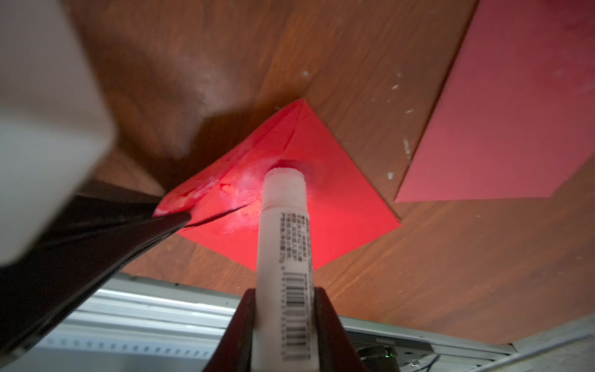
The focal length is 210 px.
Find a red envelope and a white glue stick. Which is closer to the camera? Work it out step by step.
Red envelope: pixel (352, 216), depth ≈ 13.9 cm
White glue stick: pixel (284, 336), depth ≈ 6.7 cm
Depths: 6.7 < 13.9
Closer: white glue stick
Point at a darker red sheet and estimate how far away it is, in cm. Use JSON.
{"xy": [509, 138], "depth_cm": 11.3}
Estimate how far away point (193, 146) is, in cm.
10.2
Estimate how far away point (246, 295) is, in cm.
7.8
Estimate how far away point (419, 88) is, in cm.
9.5
